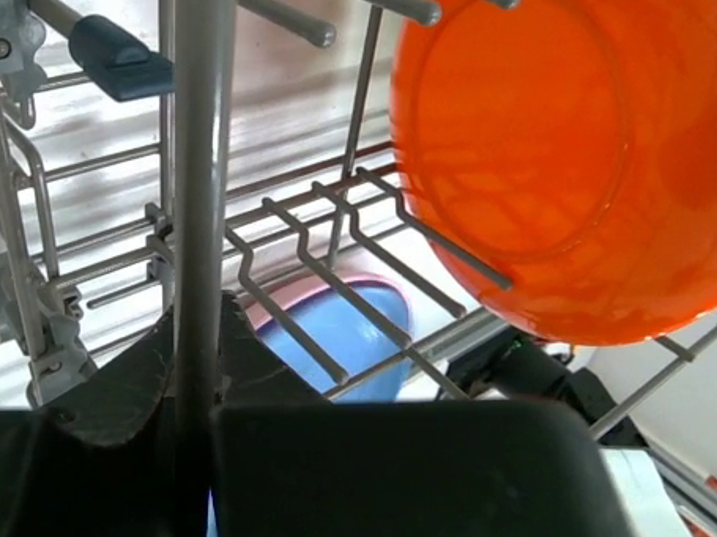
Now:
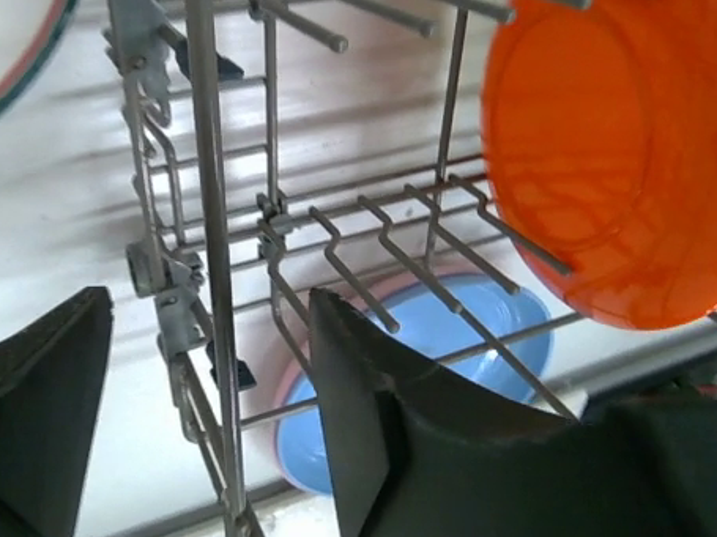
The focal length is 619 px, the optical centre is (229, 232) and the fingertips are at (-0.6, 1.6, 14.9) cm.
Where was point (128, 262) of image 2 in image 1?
out of view
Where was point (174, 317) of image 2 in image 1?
[58, 384]
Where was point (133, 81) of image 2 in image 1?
out of view
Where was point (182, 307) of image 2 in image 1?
[68, 373]
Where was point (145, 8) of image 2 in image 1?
out of view
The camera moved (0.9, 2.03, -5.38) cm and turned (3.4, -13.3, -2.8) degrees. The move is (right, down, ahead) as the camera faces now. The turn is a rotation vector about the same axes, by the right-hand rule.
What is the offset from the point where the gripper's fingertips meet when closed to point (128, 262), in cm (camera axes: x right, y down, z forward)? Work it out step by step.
Same point in image 1: out of view, so can't triangulate
Estimated depth ≈ 29.3 cm
Right of the camera = (x − centre x) × depth ÷ focal length = (128 − 229) × 29.3 ÷ 619 = -4.8 cm
Down from the camera = (y − centre y) × depth ÷ focal length = (262 − 232) × 29.3 ÷ 619 = 1.4 cm
Offset = (right, down, depth) − fingertips = (-4.8, 1.4, 29.3) − (-0.6, 1.6, 14.9) = (-4.2, -0.2, 14.4) cm
Would closing now pinch that exact spot? no
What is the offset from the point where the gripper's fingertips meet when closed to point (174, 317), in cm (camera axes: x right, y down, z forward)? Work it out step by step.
Same point in image 1: (58, 384)
Lens distortion: small
Without the rotation = (58, 384) rotated by (-3.4, 13.3, 2.8) degrees = (196, 412)
Shift in y = 412 − 317 = 95 px
Pixels from centre = 412 − 232 = 180 px
Depth = (focal length × move down − pixels from centre × move ahead) ÷ shift = (619 × 2.03 − 180 × (-5.38)) ÷ 95 = (1256.57 − (-968.4)) ÷ 95 = 2224.97 ÷ 95 = 23.4 cm
Right of the camera = (x − centre x) × depth ÷ focal length = (174 − 229) × 23.4 ÷ 619 = -2.1 cm
Down from the camera = (y − centre y) × depth ÷ focal length = (317 − 232) × 23.4 ÷ 619 = 3.2 cm
Offset = (right, down, depth) − fingertips = (-2.1, 3.2, 23.4) − (-0.6, 1.6, 14.9) = (-1.5, 1.6, 8.5) cm
Would closing now pinch that exact spot? no
